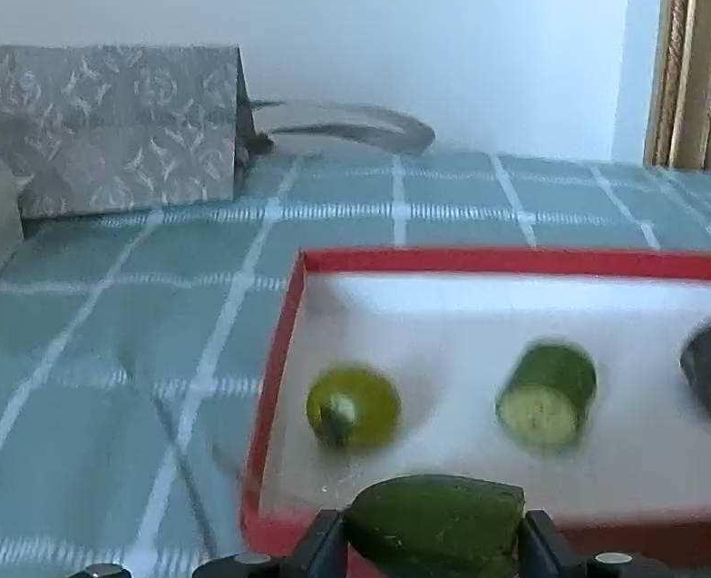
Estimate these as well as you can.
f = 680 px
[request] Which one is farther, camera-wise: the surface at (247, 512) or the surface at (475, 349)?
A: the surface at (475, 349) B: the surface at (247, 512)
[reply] A
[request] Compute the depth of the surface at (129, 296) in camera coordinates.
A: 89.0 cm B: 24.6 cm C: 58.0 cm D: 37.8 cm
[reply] D
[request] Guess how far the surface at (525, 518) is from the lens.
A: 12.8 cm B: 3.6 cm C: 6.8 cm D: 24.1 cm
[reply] A
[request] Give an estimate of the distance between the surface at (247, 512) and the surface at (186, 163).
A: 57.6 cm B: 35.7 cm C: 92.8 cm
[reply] B
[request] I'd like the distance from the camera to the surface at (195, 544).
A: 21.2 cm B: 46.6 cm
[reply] A
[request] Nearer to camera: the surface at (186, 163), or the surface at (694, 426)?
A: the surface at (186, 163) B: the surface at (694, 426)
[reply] B
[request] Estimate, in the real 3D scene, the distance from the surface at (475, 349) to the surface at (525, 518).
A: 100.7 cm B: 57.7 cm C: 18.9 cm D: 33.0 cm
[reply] C
